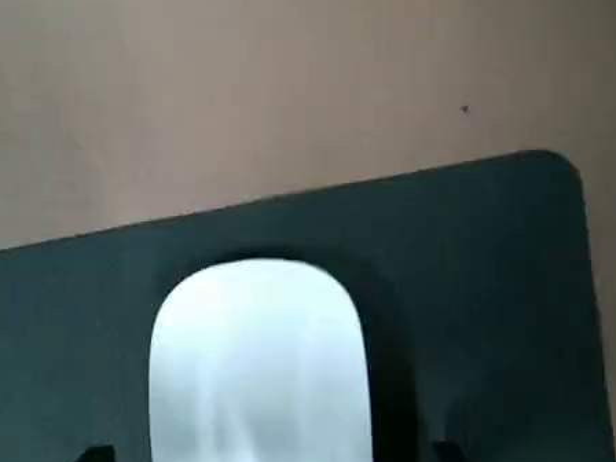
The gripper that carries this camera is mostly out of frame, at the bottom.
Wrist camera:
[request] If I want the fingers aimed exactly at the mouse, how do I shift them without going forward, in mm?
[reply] left: 4, up: 13
